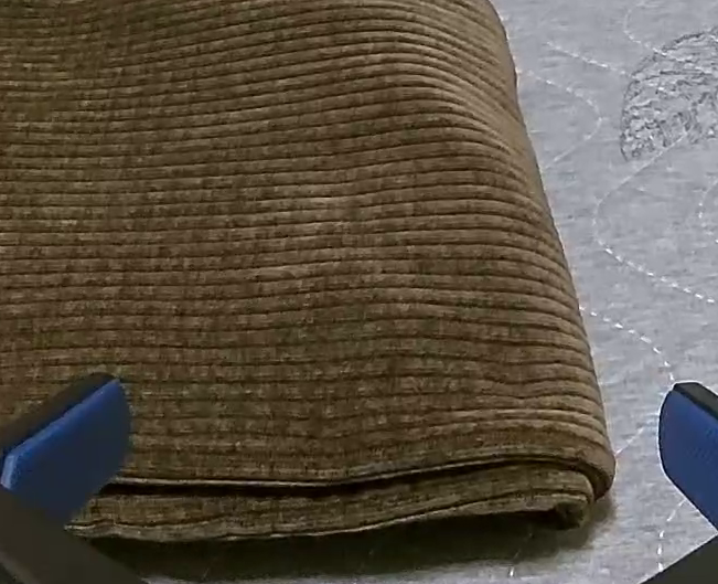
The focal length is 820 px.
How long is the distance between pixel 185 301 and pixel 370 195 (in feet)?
0.25

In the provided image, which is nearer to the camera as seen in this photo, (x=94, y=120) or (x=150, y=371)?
(x=150, y=371)

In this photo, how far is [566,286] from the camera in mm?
282

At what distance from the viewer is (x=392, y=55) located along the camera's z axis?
316 millimetres

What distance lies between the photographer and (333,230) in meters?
0.28

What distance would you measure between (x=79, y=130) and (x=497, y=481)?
20.7 centimetres

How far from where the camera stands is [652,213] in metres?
0.36

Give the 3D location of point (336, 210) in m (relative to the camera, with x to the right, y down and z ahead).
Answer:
(-0.008, -0.028, 0.285)

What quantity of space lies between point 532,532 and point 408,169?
136 millimetres

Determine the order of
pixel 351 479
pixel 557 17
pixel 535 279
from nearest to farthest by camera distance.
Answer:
pixel 351 479
pixel 535 279
pixel 557 17

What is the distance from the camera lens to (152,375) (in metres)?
0.25

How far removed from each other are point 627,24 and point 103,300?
34.0cm

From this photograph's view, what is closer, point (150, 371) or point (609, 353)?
point (150, 371)

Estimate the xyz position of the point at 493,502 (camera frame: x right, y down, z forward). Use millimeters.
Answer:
(40, 64, 241)

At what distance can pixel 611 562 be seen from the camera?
0.862ft

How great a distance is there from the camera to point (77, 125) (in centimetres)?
31.2

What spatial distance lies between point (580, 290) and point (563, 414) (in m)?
0.10

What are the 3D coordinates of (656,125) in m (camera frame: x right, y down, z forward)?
(0.151, -0.083, 0.392)

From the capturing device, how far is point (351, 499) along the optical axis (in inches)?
9.42

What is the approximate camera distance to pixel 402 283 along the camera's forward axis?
0.27m

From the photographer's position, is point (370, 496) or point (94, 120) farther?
point (94, 120)

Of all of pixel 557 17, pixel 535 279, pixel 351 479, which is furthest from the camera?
pixel 557 17
